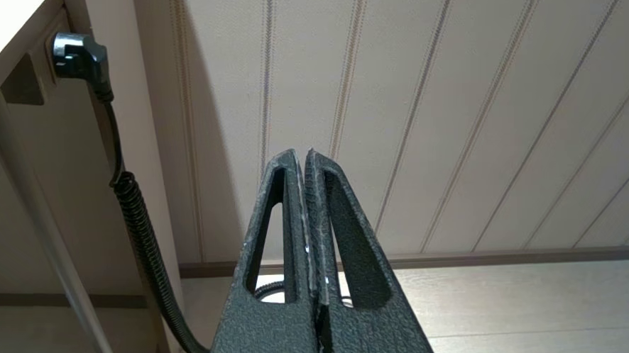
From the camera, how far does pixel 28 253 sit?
2.930ft

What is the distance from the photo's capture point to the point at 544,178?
3.241 ft

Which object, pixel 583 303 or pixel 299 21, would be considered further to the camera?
pixel 583 303

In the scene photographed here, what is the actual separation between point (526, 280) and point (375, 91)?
702 millimetres

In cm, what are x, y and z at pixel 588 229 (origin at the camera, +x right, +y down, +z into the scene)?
(64.7, 12.6, 115.7)

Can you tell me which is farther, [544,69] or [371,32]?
[544,69]

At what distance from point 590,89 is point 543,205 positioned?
1.059 feet

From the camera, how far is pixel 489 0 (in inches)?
26.33

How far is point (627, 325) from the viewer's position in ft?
3.657

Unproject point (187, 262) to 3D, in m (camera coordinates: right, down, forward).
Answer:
(-0.301, 0.204, 1.060)

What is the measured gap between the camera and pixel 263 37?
655mm

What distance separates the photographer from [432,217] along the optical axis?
1046 mm

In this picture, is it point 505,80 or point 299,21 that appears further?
point 505,80

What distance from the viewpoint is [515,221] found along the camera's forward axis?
3.589ft

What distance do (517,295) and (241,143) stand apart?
2.534 ft

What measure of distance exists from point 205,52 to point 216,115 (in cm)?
12.3

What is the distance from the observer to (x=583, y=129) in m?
0.892
